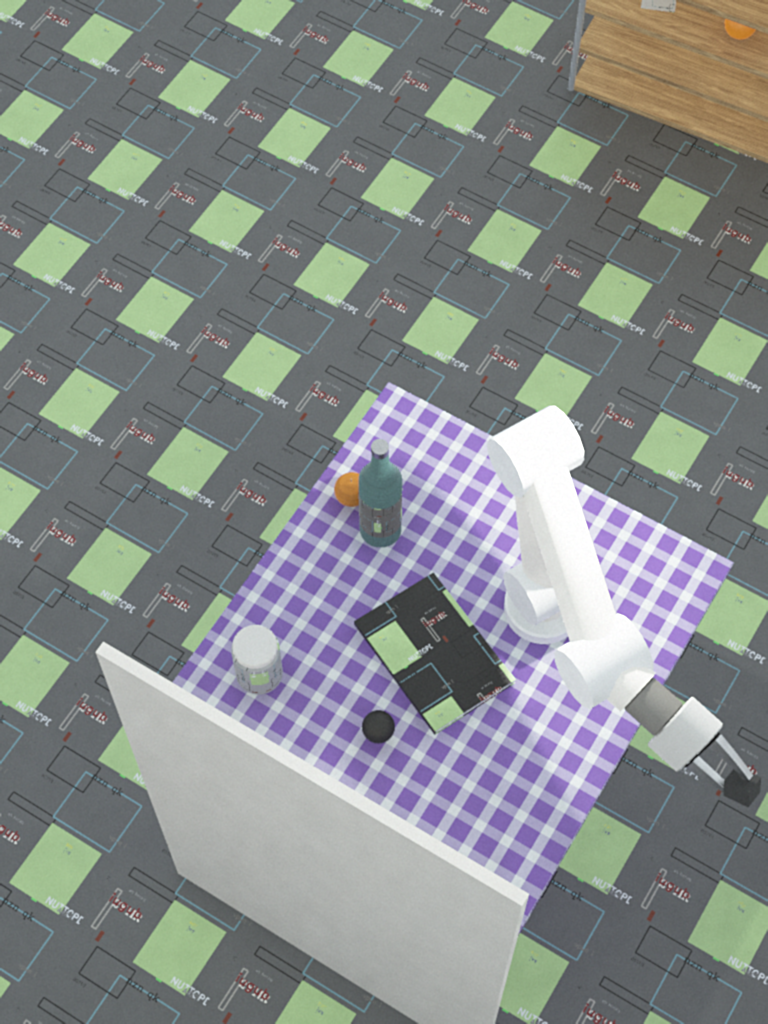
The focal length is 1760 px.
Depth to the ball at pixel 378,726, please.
2.96 m
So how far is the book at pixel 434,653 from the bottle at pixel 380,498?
0.29 m
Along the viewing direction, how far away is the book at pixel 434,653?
3.06 m
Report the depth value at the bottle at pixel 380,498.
3.01 m
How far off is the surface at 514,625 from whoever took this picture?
3.08 m
